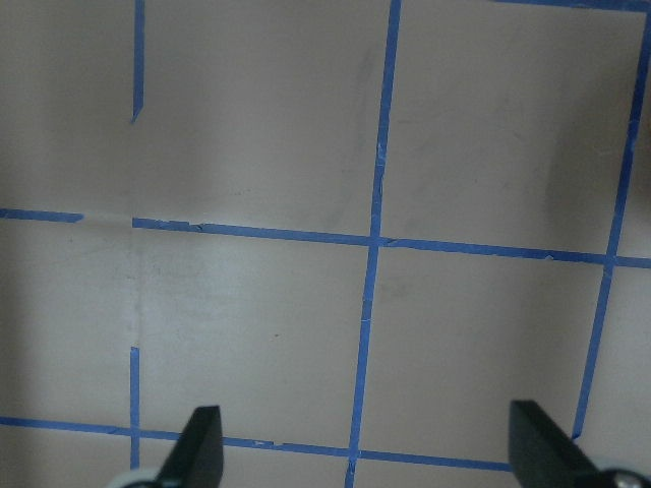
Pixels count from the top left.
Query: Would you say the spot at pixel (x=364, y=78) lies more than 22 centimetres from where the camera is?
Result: Yes
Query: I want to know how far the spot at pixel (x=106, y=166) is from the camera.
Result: Around 47.9 centimetres
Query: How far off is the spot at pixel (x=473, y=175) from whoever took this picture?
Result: Around 46.4 centimetres
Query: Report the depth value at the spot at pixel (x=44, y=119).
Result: Around 47.3 centimetres
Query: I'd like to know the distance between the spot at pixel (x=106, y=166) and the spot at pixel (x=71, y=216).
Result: Around 6.6 centimetres
